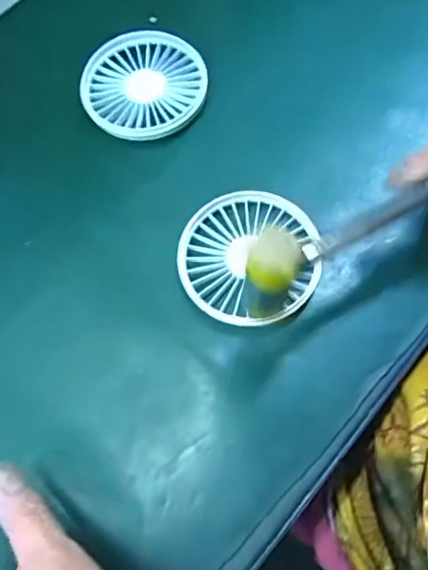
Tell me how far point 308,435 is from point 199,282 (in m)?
0.11

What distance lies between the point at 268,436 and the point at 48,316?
0.516 feet

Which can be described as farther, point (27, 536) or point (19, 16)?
point (19, 16)

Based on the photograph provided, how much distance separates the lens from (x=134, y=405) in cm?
31.5

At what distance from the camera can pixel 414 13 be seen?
44.4 cm

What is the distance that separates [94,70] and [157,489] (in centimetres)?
29.0

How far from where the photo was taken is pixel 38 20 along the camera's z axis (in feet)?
1.32

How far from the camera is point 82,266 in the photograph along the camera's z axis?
342 mm

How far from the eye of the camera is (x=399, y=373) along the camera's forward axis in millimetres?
308

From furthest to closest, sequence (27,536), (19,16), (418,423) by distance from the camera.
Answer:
(19,16) > (418,423) > (27,536)

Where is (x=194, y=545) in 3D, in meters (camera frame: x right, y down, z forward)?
(-0.010, 0.141, 0.286)

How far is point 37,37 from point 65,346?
244 millimetres

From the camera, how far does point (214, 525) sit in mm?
289

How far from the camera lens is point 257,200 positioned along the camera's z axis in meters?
0.34

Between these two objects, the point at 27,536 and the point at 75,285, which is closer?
the point at 27,536

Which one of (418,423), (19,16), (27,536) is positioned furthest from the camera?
(19,16)

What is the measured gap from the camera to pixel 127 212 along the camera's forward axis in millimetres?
353

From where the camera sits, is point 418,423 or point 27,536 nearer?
point 27,536

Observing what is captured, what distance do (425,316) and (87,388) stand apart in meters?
0.21

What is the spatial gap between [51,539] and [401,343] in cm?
21.6

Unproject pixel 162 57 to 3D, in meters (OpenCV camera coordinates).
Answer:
(-0.038, -0.171, 0.381)

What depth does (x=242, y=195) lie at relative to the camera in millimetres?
333

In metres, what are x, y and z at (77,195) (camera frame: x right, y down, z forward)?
(-0.093, -0.063, 0.360)
